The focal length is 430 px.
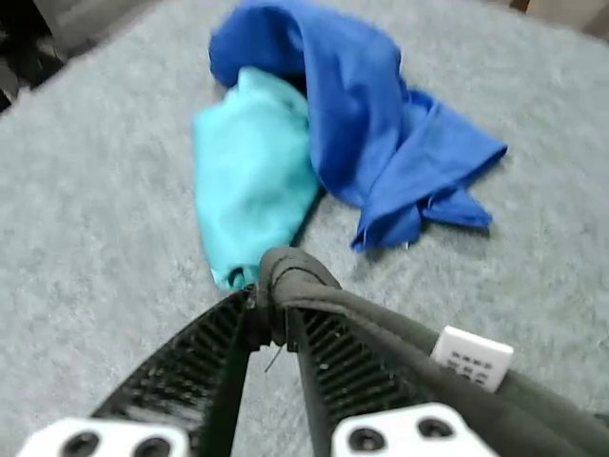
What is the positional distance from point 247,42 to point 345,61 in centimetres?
9.2

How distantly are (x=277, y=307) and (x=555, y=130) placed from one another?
31.0cm

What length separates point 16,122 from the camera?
0.447 meters

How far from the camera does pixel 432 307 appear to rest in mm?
281

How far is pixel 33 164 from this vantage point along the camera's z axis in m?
0.410

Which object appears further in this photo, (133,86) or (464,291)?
(133,86)

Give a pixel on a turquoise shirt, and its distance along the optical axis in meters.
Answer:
(252,180), 0.294 meters

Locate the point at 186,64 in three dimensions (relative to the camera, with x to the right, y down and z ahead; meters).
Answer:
(-0.109, -0.166, 0.451)

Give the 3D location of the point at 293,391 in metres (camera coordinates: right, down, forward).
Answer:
(0.001, 0.105, 0.271)

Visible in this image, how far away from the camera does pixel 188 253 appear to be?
333 millimetres

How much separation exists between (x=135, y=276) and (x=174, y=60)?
0.247m

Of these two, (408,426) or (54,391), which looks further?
(54,391)

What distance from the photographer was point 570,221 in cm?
29.7

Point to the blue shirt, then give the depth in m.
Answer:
[371,123], 0.308 m

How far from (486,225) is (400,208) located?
0.072 metres

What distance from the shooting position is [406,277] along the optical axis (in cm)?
29.4

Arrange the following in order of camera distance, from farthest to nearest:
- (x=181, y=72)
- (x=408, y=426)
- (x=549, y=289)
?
(x=181, y=72), (x=549, y=289), (x=408, y=426)

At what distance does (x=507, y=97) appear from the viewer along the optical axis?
1.183ft

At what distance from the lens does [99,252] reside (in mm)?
348

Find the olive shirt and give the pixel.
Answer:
(400, 352)
